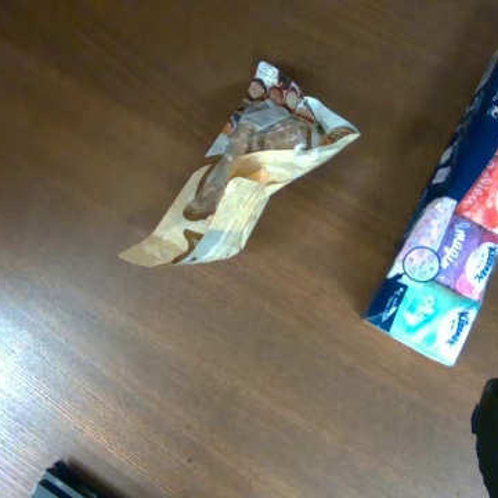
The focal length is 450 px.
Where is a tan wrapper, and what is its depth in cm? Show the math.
Position in the image: (281, 165)
Endpoints: (189, 264), (311, 97)
Size in pixels = sqrt((311 - 189)^2 + (264 - 97)^2) = 207 px
Physical size ≈ 16.8 cm
Depth = focal length * physical size / size in pixels = 450 * 16.8 / 207 = 36.5 cm
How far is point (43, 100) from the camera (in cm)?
44.9
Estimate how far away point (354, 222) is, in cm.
40.5
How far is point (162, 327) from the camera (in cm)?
41.4
